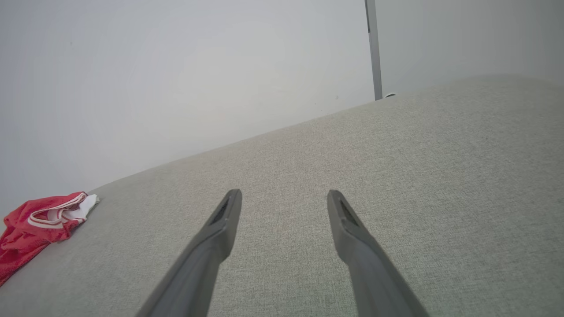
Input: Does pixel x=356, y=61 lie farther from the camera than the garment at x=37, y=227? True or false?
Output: True
